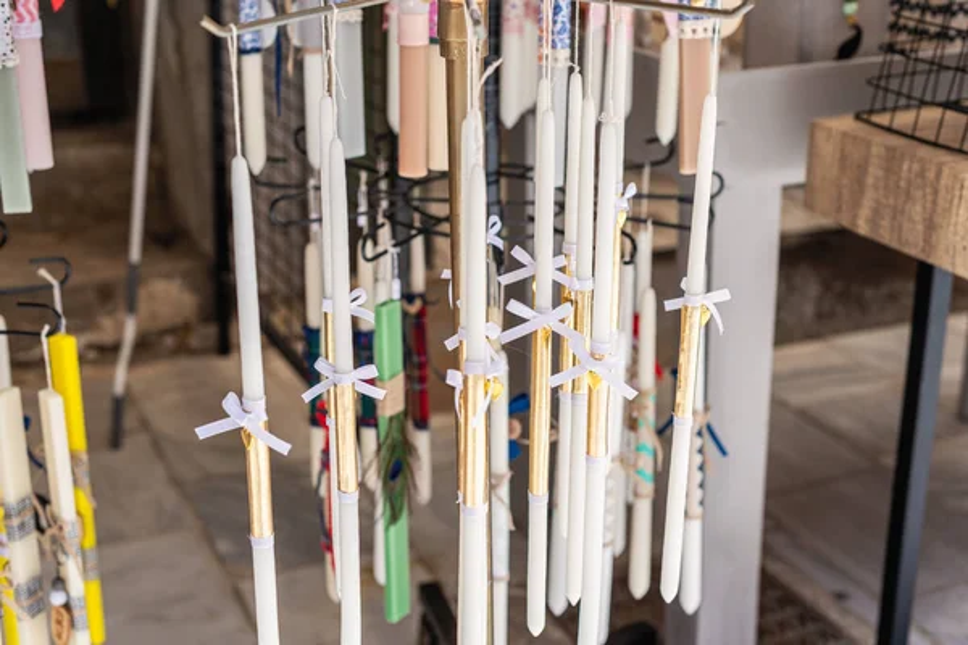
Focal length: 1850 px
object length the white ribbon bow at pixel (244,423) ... 7 cm
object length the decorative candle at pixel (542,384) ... 39 cm
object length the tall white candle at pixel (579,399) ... 37 cm
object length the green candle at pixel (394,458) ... 33 cm
